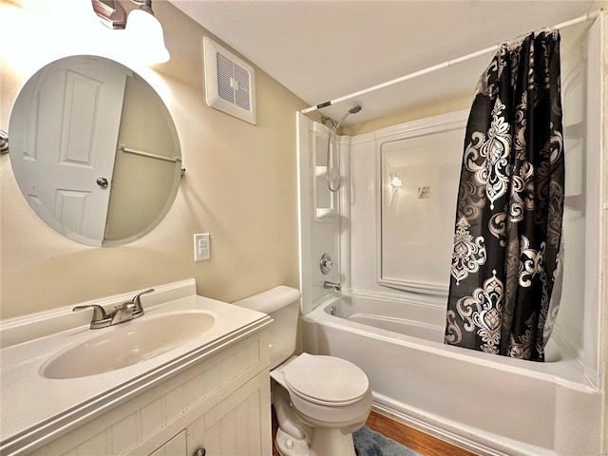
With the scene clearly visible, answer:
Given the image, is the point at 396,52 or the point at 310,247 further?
the point at 310,247

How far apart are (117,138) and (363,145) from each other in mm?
1978

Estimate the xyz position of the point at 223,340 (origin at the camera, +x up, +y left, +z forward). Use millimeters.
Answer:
(-337, 240, 716)

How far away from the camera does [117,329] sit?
0.80m

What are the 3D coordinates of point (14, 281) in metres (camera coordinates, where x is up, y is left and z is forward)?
(-0.15, 0.83, 0.69)

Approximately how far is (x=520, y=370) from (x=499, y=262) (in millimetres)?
503

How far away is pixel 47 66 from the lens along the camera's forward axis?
2.48 feet

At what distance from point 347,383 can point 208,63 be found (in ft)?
5.55

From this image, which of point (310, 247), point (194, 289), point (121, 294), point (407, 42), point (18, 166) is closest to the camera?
point (18, 166)

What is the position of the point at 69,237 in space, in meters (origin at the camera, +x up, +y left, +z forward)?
(-0.03, 0.78, 0.80)

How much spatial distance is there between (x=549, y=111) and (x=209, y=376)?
1850mm

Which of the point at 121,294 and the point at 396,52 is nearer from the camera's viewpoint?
the point at 121,294

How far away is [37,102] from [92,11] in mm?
365

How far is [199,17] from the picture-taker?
3.73ft

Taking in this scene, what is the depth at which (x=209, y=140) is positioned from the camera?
1212mm

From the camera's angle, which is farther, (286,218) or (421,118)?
(421,118)

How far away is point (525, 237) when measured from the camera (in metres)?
1.17

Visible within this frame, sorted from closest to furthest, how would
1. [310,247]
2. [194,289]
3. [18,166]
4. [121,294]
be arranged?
[18,166]
[121,294]
[194,289]
[310,247]

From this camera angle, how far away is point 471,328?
1312mm

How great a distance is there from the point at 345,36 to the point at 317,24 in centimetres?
17

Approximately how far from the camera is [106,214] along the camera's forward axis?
2.92ft

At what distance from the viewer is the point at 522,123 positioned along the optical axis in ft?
3.92

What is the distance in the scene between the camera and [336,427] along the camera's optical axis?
39.6 inches
